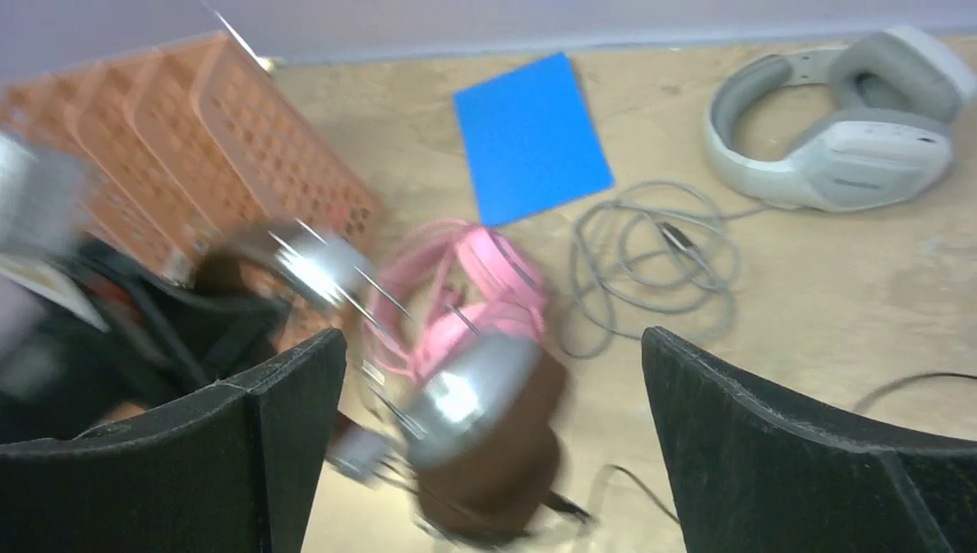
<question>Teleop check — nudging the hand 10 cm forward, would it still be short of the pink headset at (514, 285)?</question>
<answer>yes</answer>
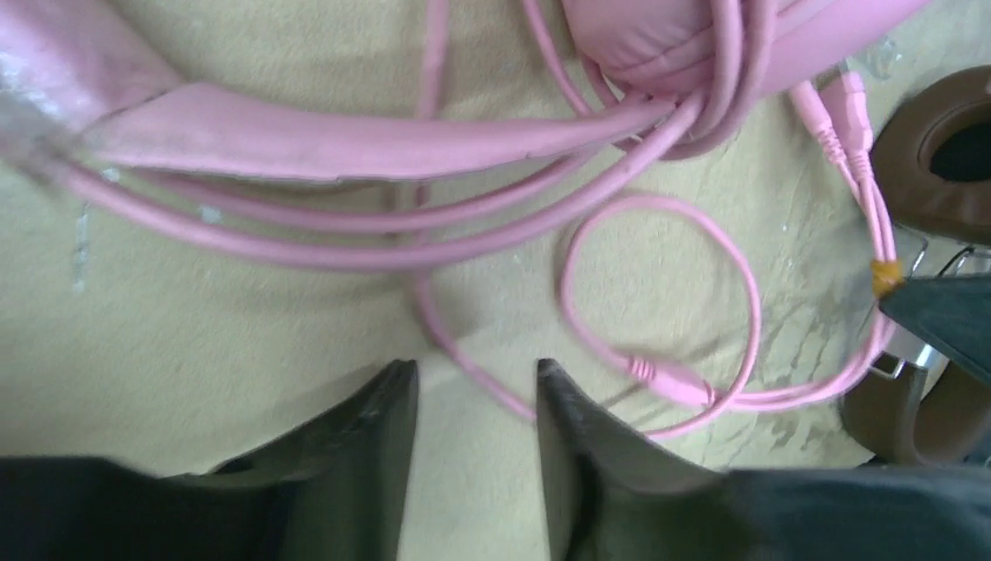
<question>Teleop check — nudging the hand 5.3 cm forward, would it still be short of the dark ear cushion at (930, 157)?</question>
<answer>yes</answer>
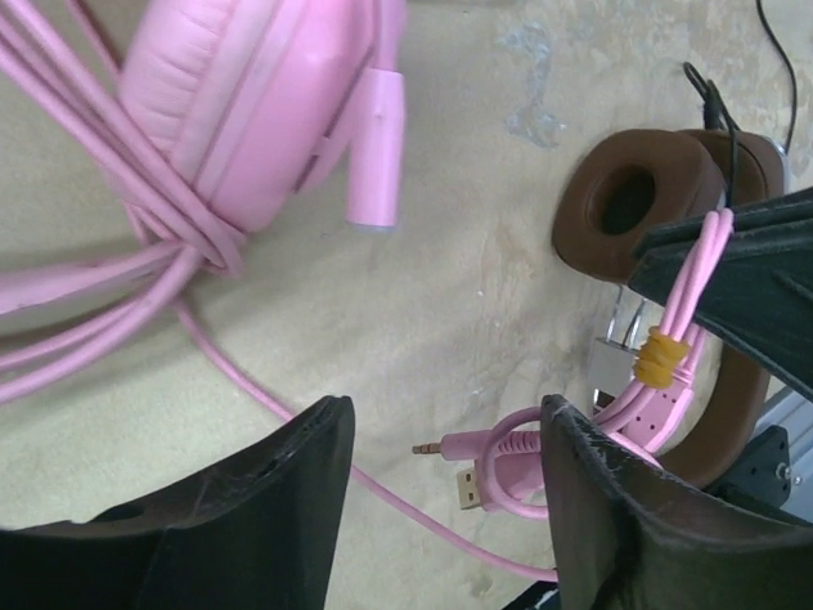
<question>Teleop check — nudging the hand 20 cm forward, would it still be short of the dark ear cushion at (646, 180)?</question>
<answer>no</answer>
